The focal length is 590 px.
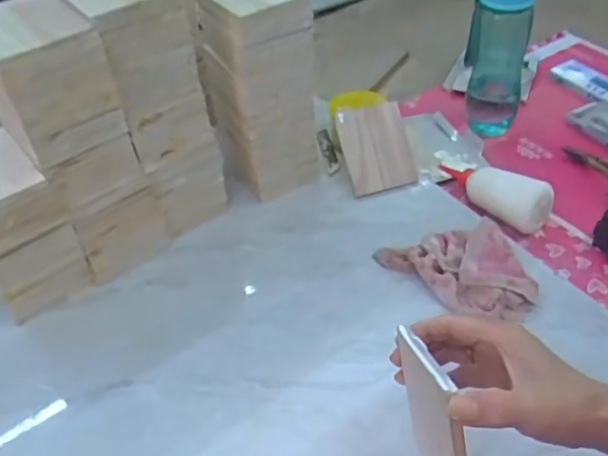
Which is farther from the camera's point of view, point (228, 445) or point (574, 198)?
point (574, 198)

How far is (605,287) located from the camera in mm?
639

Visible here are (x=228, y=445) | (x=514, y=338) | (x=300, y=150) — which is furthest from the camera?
(x=300, y=150)

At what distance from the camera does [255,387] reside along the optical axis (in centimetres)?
57.5

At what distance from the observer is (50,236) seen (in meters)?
0.607

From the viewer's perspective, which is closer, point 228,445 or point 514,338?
point 514,338

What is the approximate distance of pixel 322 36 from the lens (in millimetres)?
1100

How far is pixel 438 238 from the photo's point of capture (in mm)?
658

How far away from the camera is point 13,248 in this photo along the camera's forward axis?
585 mm

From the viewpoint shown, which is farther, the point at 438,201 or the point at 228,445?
the point at 438,201

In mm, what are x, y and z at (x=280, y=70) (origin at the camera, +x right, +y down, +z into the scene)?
(-26, -176, 660)

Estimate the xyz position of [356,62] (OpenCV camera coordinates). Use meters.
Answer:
(0.093, -0.293, 1.040)

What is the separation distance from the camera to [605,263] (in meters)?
0.668

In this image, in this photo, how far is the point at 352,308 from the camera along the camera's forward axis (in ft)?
2.094

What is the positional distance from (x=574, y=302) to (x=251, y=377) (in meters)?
0.348

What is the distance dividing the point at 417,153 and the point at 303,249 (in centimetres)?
25.0

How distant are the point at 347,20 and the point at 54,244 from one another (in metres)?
0.815

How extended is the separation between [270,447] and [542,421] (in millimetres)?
261

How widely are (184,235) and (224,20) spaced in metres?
0.253

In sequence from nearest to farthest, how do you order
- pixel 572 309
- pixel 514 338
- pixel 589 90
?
pixel 514 338
pixel 572 309
pixel 589 90

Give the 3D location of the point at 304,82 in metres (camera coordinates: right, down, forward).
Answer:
(0.001, -0.171, 0.691)

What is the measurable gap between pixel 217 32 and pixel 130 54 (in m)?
0.129

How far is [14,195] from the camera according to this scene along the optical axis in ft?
1.817
